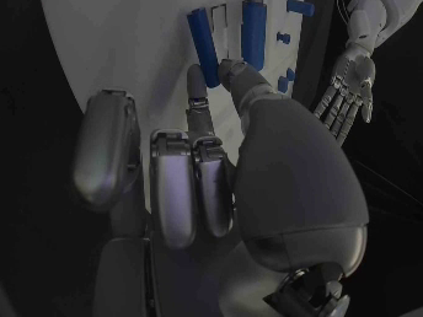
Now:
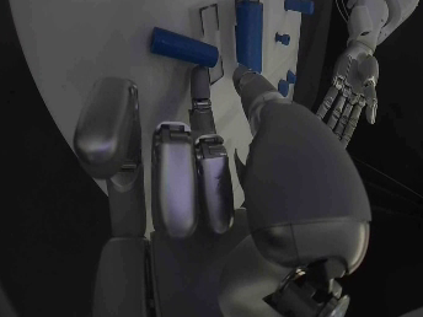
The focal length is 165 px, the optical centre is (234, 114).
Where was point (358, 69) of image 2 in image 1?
[356, 70]
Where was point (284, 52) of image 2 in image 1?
[285, 50]
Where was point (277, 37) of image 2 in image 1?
[278, 36]
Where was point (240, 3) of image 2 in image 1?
[246, 3]
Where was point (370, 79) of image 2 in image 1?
[367, 80]
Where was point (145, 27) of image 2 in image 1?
[159, 21]
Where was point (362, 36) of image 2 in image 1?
[360, 39]
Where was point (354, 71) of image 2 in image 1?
[352, 72]
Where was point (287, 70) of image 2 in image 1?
[287, 68]
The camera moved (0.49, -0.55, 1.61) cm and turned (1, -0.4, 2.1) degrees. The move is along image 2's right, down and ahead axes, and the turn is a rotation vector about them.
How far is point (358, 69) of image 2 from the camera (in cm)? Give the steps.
Match in image 1: (356, 70)
Lens distortion: too large to triangulate
Depth by eye ≈ 29.7 cm
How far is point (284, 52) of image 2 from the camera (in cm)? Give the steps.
Match in image 1: (285, 50)
Lens distortion: too large to triangulate
Depth by eye ≈ 28.0 cm
